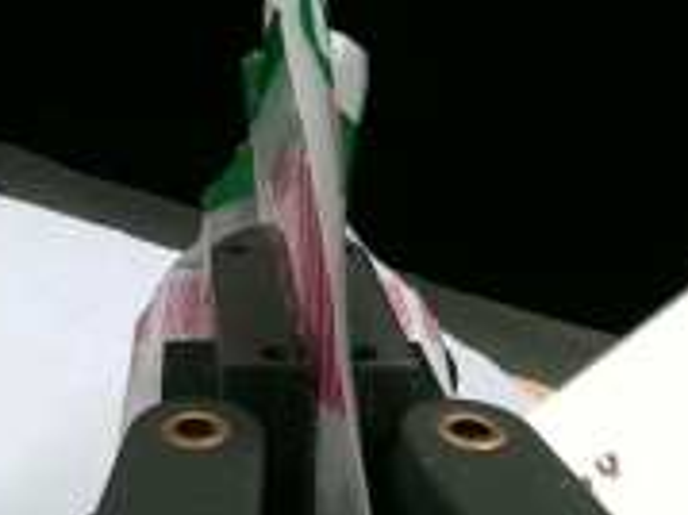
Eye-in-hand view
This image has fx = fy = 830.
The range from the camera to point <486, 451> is 2.9 in.
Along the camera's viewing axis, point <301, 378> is 3.2 in out.
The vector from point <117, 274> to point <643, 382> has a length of 16.3 in.
